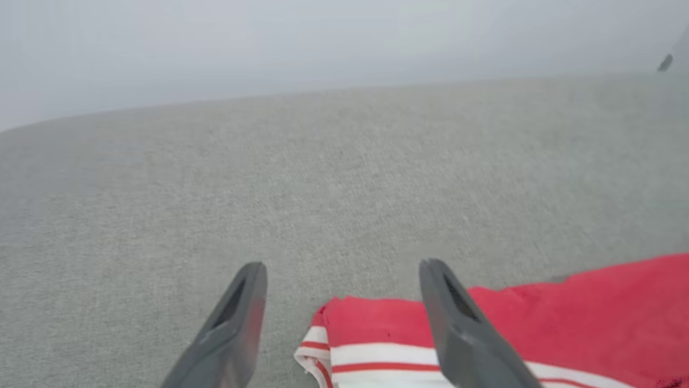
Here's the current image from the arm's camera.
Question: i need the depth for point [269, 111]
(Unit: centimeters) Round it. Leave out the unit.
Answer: 38

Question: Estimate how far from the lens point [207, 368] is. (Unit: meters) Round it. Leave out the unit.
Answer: 0.07

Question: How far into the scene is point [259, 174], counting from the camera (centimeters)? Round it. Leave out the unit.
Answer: 32

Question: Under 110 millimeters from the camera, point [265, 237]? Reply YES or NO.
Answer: NO

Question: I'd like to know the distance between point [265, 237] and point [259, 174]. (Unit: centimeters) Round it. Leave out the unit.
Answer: 6

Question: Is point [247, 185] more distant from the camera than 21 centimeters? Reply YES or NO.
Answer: YES

